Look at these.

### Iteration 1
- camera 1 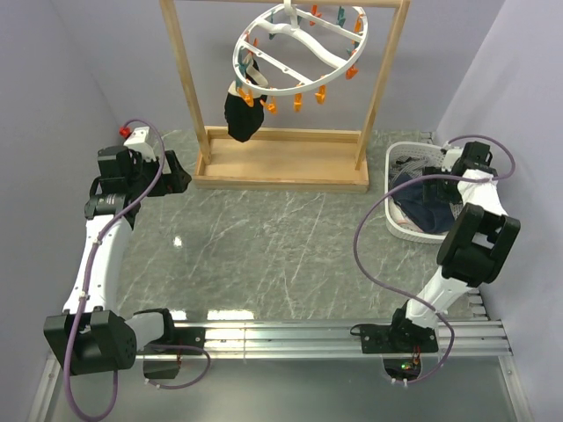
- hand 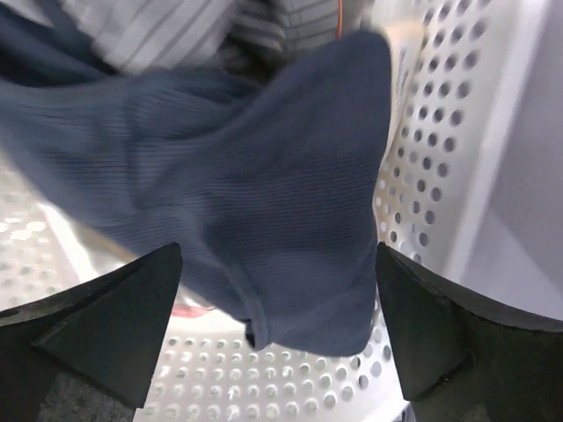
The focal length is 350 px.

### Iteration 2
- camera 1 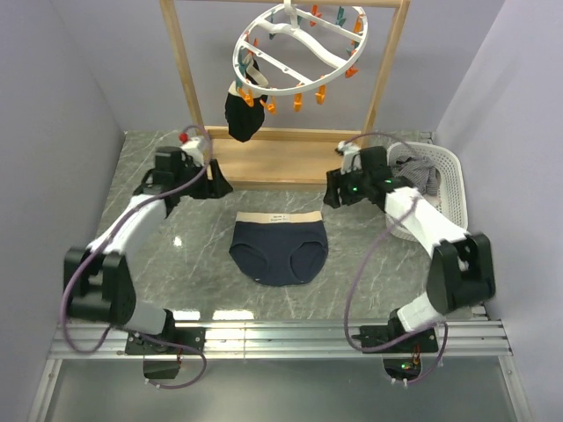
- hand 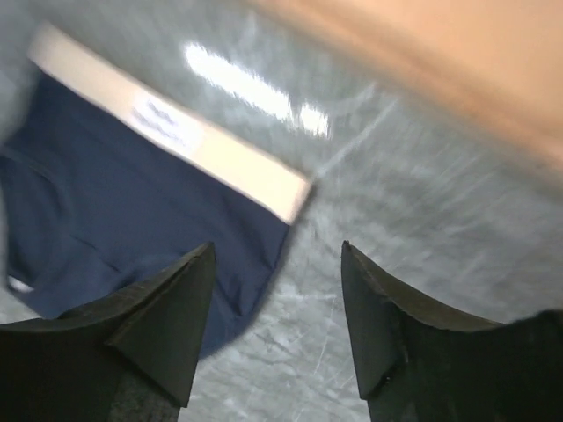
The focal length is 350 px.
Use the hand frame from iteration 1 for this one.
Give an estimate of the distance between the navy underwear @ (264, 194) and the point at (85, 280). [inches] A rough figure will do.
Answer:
6
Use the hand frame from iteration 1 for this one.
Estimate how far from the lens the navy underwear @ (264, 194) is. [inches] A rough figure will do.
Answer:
6
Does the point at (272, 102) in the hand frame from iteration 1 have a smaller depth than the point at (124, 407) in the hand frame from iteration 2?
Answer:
No
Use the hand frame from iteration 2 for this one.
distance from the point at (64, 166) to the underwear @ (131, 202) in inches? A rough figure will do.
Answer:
3
